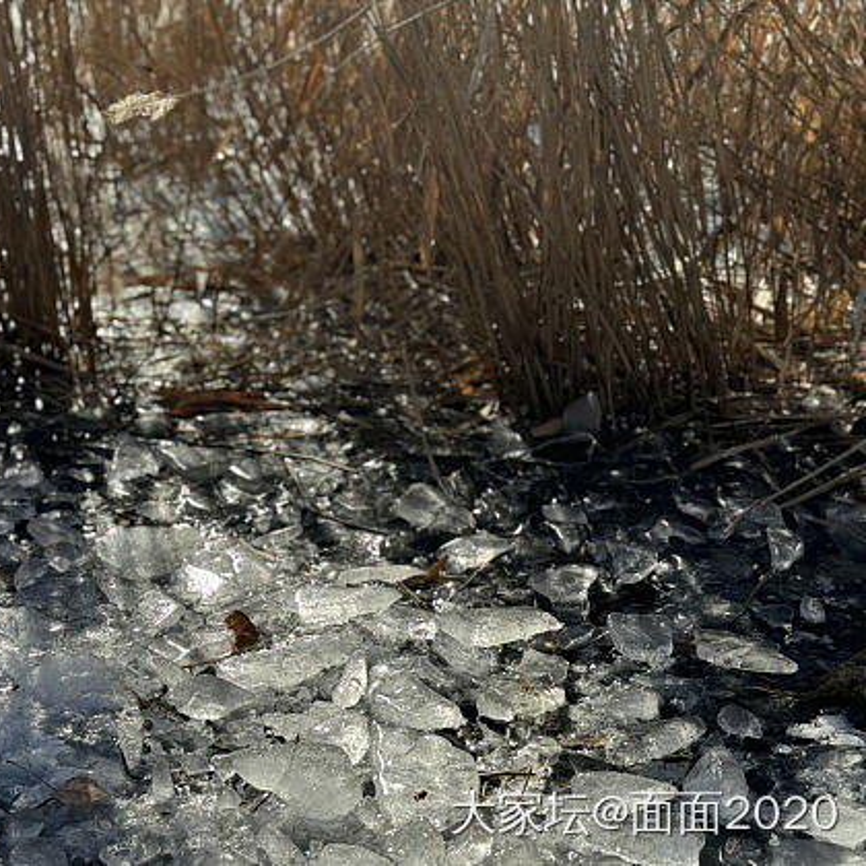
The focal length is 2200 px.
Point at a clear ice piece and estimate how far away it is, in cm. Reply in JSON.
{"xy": [287, 662], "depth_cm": 230.6}
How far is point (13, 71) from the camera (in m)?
2.94
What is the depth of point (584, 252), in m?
2.74
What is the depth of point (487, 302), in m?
2.88
